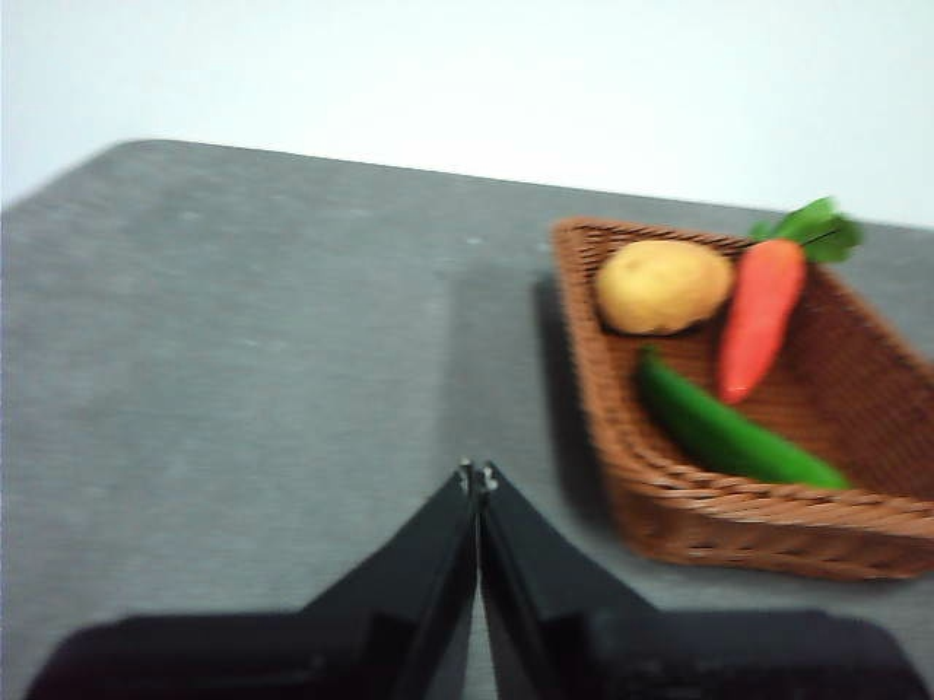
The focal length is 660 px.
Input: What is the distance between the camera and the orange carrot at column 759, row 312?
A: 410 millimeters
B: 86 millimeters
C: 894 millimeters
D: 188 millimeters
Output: A
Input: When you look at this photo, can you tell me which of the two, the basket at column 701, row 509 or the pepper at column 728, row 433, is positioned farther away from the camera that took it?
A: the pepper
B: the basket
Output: A
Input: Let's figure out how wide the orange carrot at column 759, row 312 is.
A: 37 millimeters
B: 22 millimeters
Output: A
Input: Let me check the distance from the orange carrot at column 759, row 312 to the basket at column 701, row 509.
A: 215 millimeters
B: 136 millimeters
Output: A
